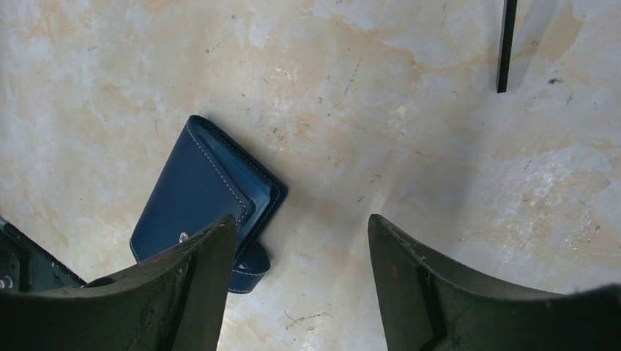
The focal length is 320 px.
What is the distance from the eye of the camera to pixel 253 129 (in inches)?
7.27

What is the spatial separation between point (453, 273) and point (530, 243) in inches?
3.26

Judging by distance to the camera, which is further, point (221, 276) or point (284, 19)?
point (284, 19)

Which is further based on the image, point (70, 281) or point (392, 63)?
point (70, 281)

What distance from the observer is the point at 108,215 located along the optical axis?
0.254m

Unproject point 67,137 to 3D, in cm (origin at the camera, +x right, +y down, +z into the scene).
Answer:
(-20.1, -3.4, 25.8)

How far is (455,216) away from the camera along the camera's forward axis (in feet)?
0.486

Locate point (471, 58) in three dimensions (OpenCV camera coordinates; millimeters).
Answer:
(69, -51, 134)

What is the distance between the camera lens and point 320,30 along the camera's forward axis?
0.520 feet

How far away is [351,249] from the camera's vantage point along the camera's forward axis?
0.173 m

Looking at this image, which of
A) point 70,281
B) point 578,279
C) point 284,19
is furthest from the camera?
point 70,281

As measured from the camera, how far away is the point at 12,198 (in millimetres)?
312

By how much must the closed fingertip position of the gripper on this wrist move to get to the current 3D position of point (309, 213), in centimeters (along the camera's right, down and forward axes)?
(0.3, 0.0, 3.0)

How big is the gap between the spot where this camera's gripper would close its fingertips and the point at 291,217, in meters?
0.036

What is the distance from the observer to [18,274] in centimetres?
31.2

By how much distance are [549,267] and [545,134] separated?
58 mm

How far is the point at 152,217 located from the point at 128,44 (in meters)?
0.119

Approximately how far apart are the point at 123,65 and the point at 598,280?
0.955ft

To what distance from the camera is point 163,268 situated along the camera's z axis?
0.273 feet

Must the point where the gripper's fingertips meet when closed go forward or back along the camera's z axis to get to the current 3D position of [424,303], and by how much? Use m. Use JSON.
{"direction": "back", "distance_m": 0.070}

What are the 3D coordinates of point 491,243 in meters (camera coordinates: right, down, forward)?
(0.083, 0.030, 0.144)

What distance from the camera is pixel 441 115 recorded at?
143mm

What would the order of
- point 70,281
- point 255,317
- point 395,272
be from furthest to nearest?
point 70,281
point 255,317
point 395,272

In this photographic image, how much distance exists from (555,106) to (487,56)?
0.033 m

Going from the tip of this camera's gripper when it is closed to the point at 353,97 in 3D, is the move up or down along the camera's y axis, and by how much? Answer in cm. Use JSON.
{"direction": "up", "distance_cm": 6.0}

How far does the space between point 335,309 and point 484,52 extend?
0.497 feet
